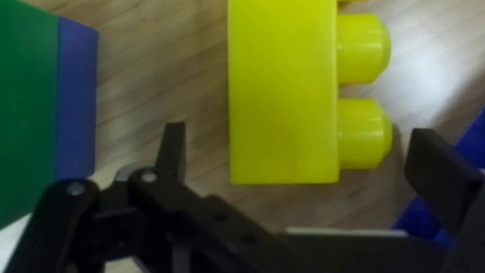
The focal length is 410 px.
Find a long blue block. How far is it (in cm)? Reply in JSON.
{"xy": [77, 36], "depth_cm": 14.9}
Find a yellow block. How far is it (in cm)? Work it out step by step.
Position in the image: (306, 134)
Endpoints: (228, 46), (389, 44)
Size in the image = √((389 − 228)² + (46 − 44)²) = 161 px
True size ≈ 5.3 cm
Distance = focal length × true size / size in the image = 410 × 5.3 / 161 = 13.5 cm
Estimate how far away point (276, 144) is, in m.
0.132
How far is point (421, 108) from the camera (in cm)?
16.3
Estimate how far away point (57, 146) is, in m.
0.132
